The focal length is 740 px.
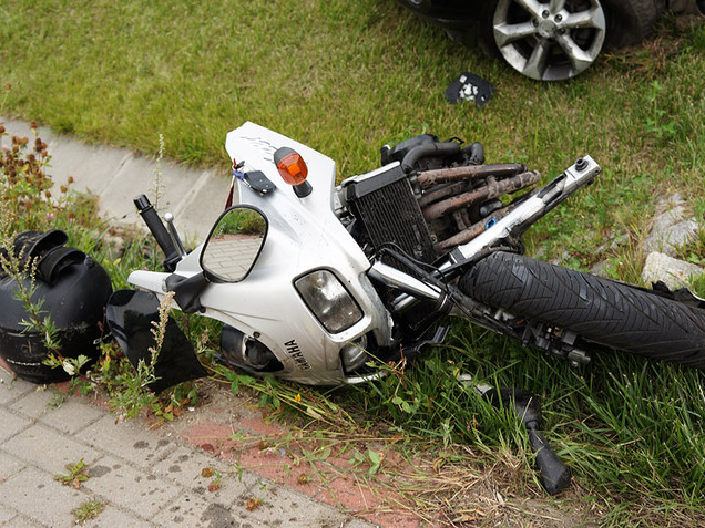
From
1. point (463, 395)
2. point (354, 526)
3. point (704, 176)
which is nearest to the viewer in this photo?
point (354, 526)

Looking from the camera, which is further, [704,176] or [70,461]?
[704,176]

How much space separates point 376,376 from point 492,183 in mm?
1141

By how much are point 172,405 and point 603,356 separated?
202 centimetres

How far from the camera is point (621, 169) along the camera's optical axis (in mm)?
4332

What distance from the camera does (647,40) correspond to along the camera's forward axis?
4.68 meters

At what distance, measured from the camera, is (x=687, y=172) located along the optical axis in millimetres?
4086

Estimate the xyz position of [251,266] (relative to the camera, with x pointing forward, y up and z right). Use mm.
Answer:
(2998, -9, -412)

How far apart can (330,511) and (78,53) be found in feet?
17.1

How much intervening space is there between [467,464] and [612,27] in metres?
2.99

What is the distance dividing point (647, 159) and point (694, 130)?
295 millimetres

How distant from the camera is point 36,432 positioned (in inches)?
136

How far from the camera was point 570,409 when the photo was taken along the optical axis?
3262mm

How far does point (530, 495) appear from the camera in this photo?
2.90 metres

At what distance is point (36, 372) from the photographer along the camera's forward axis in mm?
3721

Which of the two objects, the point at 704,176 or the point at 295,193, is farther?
the point at 704,176

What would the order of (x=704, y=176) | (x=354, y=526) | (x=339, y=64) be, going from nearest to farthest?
1. (x=354, y=526)
2. (x=704, y=176)
3. (x=339, y=64)

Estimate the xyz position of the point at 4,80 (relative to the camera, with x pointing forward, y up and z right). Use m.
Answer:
(6.71, 1.67, -3.16)

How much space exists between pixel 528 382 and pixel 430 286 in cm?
76

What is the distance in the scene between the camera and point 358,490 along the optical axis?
2.99 meters

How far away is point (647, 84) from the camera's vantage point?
4566 millimetres

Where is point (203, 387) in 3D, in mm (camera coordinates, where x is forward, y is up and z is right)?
(3738, -629, -756)

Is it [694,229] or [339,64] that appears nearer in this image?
[694,229]
